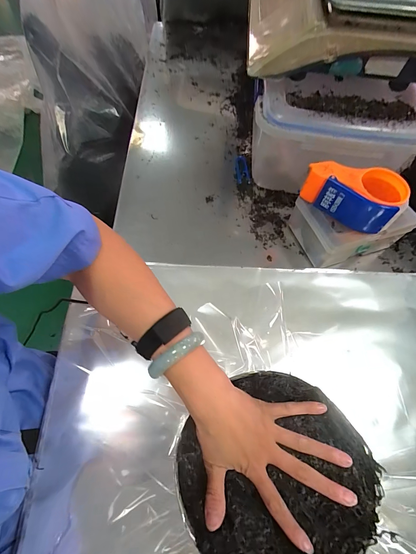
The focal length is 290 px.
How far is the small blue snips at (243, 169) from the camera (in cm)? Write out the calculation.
Opposite edges: (240, 155), (243, 183)
Physical size ~ 6.4 cm
Size in pixels = sqrt((243 - 240)**2 + (183 - 155)**2) = 28 px
Depth = focal length * physical size / size in pixels = 290 * 6.4 / 28 = 66.3 cm
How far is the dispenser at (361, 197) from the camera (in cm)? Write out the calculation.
Opposite edges: (300, 189), (408, 205)
Physical size ~ 18.2 cm
Size in pixels = sqrt((408 - 300)**2 + (205 - 189)**2) = 109 px
Depth = focal length * physical size / size in pixels = 290 * 18.2 / 109 = 48.4 cm
